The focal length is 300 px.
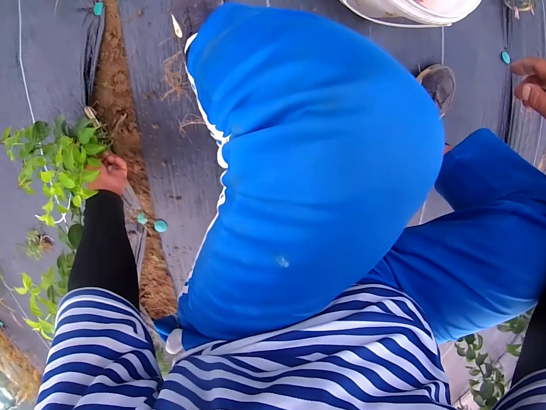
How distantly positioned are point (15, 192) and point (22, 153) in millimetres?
342

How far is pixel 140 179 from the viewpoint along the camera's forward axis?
63.5cm

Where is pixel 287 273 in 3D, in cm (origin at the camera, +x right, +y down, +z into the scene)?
(1.1, 4.5, 19.5)

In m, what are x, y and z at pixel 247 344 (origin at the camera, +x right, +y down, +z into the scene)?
(-0.020, 0.136, 0.272)

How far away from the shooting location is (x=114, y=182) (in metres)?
0.471

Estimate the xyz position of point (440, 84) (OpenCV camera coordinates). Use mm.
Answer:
(363, -238, 523)

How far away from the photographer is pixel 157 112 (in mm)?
554

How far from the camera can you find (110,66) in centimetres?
50.4

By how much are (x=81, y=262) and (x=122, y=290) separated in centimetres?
7.5

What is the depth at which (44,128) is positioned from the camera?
0.390m

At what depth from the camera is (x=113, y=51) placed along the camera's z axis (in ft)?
1.590

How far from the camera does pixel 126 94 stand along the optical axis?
0.541m

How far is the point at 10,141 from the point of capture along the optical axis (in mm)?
350

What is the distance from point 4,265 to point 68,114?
58.5 centimetres

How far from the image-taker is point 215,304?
27.1cm
